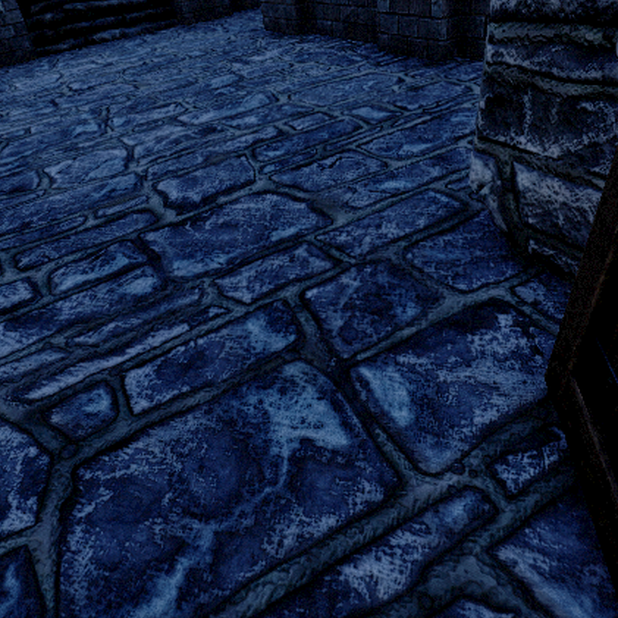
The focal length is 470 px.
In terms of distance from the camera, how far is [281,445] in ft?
4.78

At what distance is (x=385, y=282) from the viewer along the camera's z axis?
2013 mm

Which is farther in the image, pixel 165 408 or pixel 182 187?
pixel 182 187

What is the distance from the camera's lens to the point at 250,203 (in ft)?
8.73

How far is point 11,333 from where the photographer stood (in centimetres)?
194

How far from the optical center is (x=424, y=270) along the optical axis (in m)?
2.05

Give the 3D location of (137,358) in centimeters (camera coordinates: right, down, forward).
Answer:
(-67, 19, 178)

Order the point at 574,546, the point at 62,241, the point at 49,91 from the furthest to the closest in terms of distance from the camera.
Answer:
1. the point at 49,91
2. the point at 62,241
3. the point at 574,546

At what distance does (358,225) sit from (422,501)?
142cm

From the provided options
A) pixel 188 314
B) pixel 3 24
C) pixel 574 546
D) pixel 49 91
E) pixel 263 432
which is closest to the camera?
pixel 574 546

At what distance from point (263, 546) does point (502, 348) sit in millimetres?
1016

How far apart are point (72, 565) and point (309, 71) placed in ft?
15.8

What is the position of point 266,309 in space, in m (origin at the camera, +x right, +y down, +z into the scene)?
(-0.18, -0.01, 1.94)

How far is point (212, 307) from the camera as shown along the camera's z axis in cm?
197

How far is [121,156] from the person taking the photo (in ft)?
11.3

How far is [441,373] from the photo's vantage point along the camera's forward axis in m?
1.63

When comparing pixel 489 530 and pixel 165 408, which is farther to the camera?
pixel 165 408

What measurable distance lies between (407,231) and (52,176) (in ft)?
8.62

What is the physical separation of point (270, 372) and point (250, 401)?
0.14 m

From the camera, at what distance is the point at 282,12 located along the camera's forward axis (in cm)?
639

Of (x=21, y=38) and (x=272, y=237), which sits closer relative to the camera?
(x=272, y=237)

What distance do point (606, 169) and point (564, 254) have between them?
0.37 meters

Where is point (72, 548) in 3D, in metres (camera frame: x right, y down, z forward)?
(-0.64, 0.64, 1.26)
